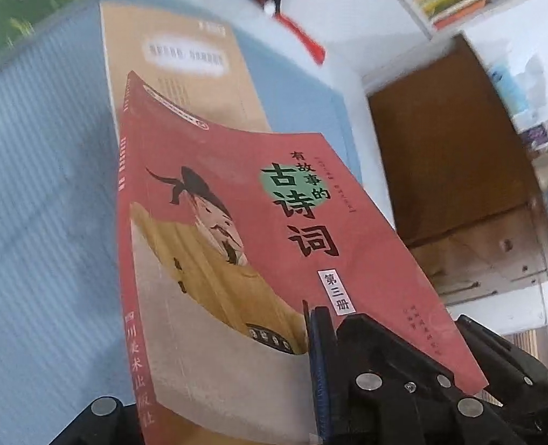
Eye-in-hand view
point (x=95, y=13) depth: 23 cm
range to point (x=255, y=276): 13 cm
point (x=52, y=311) depth from viewpoint: 16 cm
proximity winner point (x=98, y=262) vs point (x=402, y=420): Point (x=402, y=420)
greater camera distance (point (x=172, y=345), point (x=103, y=29)): Point (x=103, y=29)
line length point (x=52, y=311) to point (x=172, y=345): 12 cm
